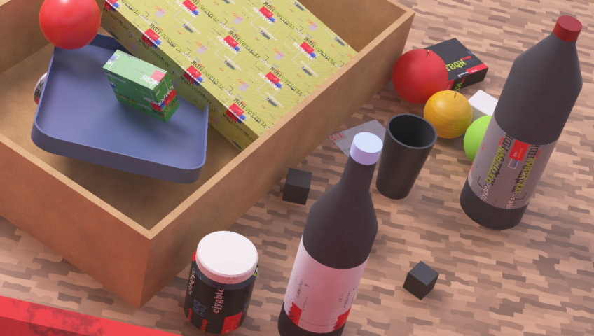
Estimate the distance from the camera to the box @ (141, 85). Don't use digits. One hundred forty-eight centimetres
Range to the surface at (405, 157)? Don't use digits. One hundred fifty-four centimetres
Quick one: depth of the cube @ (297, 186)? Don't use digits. One hundred fifty-five centimetres
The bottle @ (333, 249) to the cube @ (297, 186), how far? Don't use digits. Twenty-eight centimetres
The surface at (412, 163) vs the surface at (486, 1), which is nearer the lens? The surface at (412, 163)
